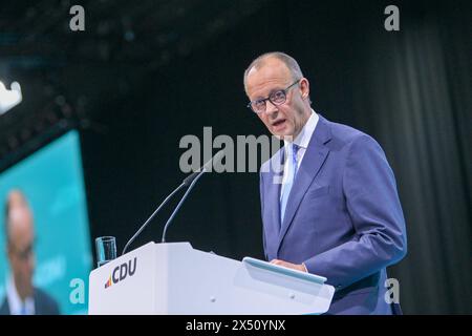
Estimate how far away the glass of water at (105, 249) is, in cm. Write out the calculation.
Edges: (100, 236), (100, 266)
Real size ~ 9.6 cm
Size in pixels = 266 - 236 = 30 px
Focal length ~ 1460 px
Distance = focal length * real size / size in pixels = 1460 * 9.6 / 30 = 467.2 cm
